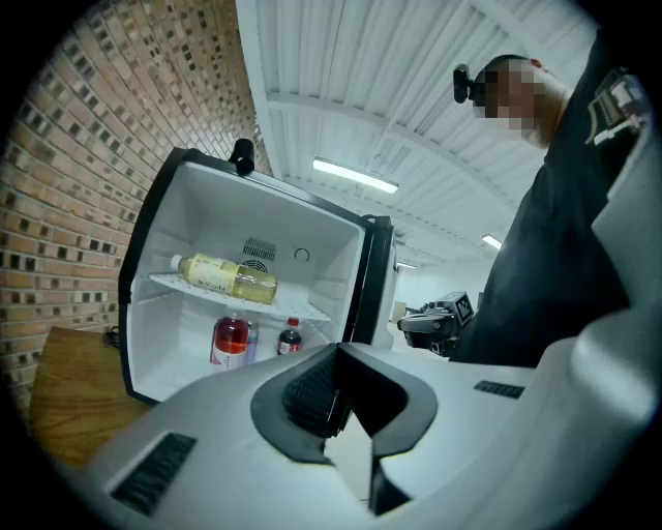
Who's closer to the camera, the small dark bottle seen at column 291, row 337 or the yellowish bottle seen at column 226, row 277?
the yellowish bottle
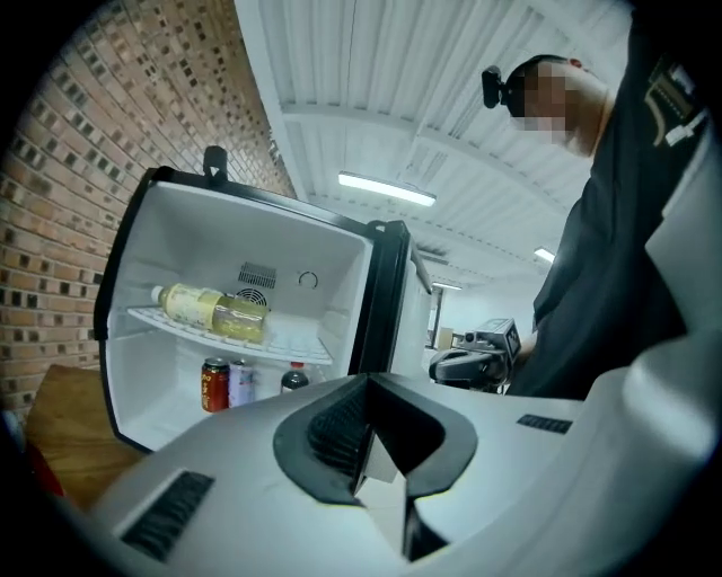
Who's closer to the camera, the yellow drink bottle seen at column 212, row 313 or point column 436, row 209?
the yellow drink bottle seen at column 212, row 313
